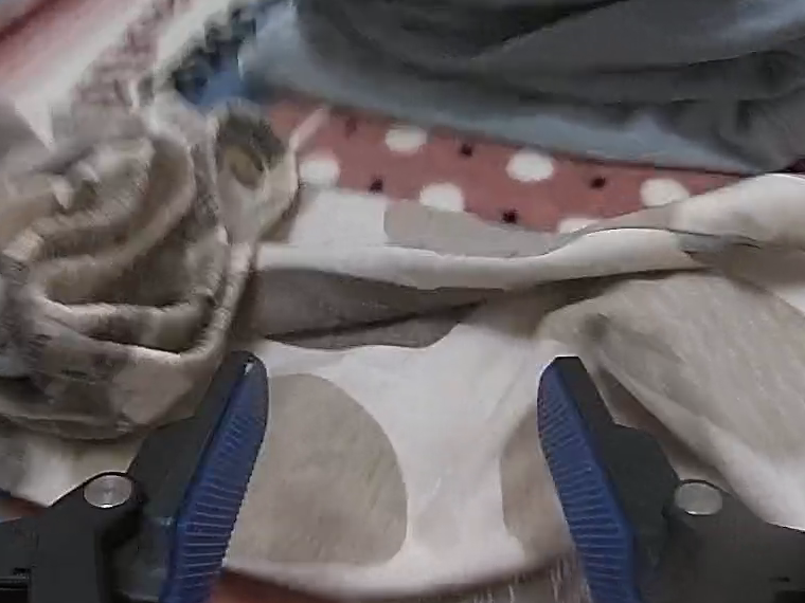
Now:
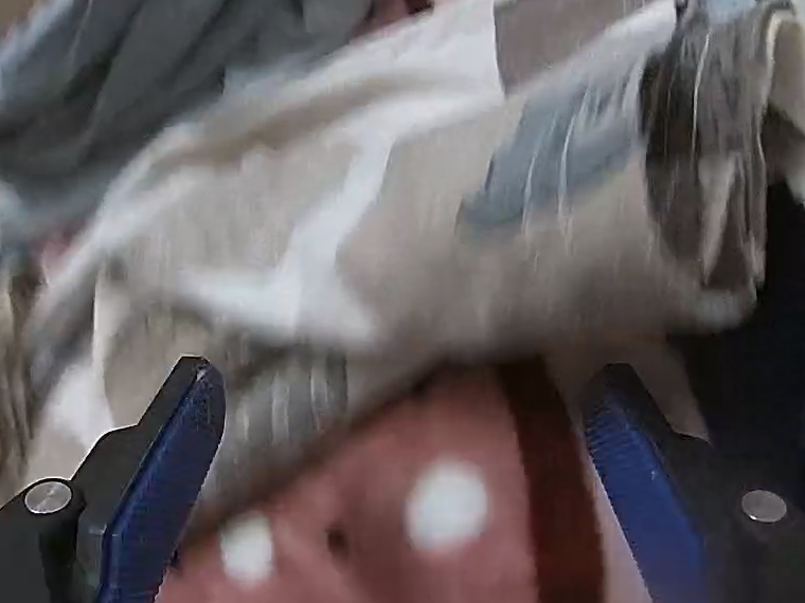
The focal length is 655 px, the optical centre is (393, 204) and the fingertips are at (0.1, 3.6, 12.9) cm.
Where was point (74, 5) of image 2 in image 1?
out of view
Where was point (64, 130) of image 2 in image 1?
[446, 36]
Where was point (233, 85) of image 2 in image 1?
[641, 133]
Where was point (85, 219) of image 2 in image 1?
[389, 125]
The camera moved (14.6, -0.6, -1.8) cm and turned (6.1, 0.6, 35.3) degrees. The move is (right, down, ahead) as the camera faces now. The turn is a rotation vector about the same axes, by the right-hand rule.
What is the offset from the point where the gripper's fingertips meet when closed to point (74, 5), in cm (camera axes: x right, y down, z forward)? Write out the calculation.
Match in image 1: out of view, so can't triangulate
Depth ≈ 25.7 cm
Right of the camera ≈ -14.2 cm
Down from the camera ≈ -8.9 cm
From the fingertips = (right, down, depth) - fingertips = (-14.2, -8.9, 25.7) - (0.1, 3.6, 12.9) = (-14.3, -12.5, 12.8) cm
If I closed now, would that point be between the fingertips? no
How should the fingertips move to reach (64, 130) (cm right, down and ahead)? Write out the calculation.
Match in image 1: (446, 36)
Lens distortion: too large to triangulate
Depth ≈ 29.8 cm
Right of the camera ≈ -16.6 cm
Down from the camera ≈ -3.7 cm
From the fingertips = (right, down, depth) - fingertips = (-16.6, -3.7, 29.8) - (0.1, 3.6, 12.9) = (-16.7, -7.3, 16.9) cm
If I closed now, would that point be between the fingertips? no
